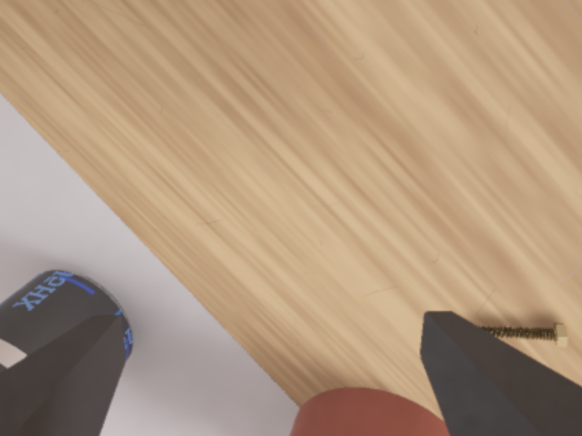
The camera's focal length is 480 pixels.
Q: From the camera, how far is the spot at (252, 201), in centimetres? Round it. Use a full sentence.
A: The range from the camera to the spot at (252, 201) is 19 centimetres.
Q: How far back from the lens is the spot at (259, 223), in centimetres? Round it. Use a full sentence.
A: The spot at (259, 223) appears at a camera distance of 20 centimetres.
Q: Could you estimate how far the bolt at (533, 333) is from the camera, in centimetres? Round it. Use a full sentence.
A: From where the picture was taken, the bolt at (533, 333) is about 18 centimetres away.
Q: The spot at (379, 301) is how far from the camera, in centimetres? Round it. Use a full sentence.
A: The spot at (379, 301) is at a depth of 20 centimetres.
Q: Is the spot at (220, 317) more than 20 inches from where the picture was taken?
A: No.
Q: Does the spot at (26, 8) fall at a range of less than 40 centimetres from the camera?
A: Yes.
